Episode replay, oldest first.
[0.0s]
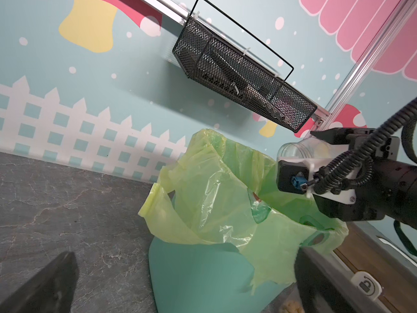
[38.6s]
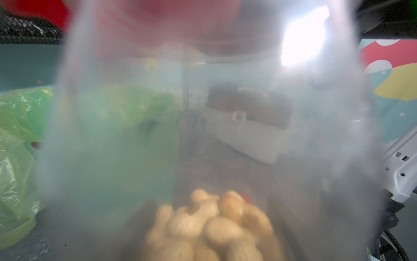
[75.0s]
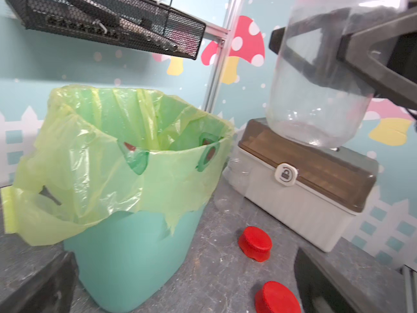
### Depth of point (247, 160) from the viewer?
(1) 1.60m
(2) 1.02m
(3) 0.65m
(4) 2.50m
(3)

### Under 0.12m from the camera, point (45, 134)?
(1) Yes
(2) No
(2)

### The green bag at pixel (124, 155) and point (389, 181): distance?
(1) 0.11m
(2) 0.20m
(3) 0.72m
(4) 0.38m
(3)

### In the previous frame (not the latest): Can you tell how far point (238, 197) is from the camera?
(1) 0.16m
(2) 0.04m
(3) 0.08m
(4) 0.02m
(1)

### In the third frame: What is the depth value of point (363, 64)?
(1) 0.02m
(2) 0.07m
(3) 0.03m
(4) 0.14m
(4)

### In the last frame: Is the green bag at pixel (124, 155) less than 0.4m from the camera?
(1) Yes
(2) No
(1)

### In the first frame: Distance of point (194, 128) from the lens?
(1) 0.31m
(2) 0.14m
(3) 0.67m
(3)

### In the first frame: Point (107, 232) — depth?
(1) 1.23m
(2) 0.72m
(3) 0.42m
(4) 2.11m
(3)

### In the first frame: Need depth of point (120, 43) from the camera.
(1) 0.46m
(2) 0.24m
(1)

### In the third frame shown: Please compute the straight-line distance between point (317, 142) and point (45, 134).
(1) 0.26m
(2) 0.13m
(1)

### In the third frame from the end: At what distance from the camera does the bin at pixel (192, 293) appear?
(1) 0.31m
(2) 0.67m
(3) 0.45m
(1)

